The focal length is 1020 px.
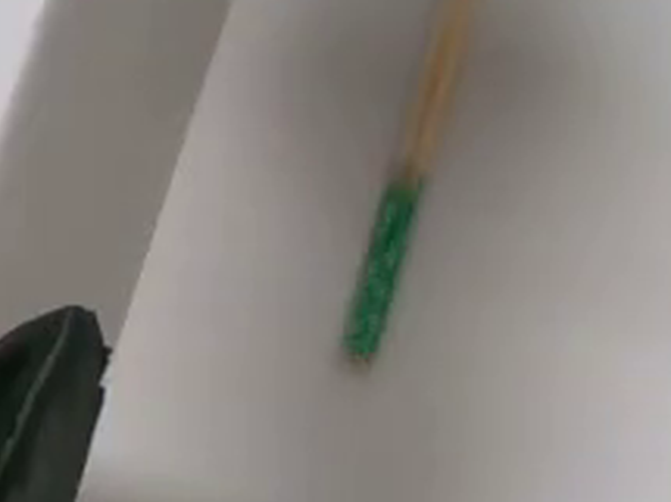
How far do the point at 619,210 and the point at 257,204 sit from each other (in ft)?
0.475

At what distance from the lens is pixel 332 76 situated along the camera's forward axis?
41.9cm

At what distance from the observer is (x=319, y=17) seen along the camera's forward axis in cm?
42.0

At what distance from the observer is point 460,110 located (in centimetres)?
41.6

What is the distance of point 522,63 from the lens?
1.351ft

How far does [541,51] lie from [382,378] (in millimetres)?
145

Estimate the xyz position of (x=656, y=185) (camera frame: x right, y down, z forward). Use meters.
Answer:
(0.129, -0.026, 0.400)

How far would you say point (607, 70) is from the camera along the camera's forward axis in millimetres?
405

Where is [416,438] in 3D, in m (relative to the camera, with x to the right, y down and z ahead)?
(0.033, 0.075, 0.399)

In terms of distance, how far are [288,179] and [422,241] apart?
0.195 ft

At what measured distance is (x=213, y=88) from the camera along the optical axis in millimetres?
418

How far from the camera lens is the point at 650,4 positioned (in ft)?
1.319

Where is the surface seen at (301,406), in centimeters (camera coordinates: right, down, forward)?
(-1.2, 6.3, 40.5)

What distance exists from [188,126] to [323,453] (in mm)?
140

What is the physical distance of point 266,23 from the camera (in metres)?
0.420

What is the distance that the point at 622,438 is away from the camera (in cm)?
39.0
